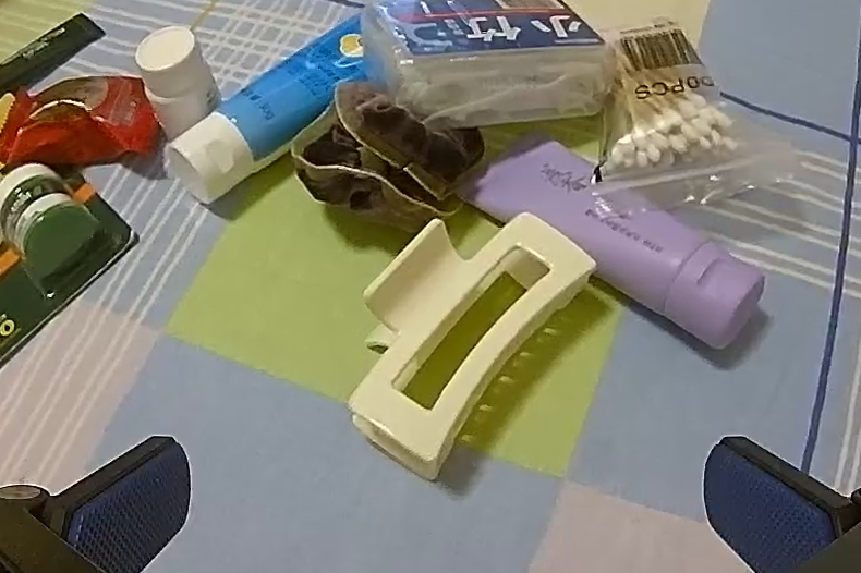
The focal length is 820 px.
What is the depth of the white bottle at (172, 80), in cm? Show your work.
Physical span ≈ 2.7 cm
Opposite edges: (146, 93), (209, 64)
Apparent span = √((209 − 146)² + (93 − 64)²) = 69 px
Distance from the camera = focal length × physical span ÷ apparent span = 820 × 2.7 ÷ 69 = 32.1 cm
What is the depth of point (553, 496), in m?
0.25
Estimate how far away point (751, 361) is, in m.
0.27
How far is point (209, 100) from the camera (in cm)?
31.6
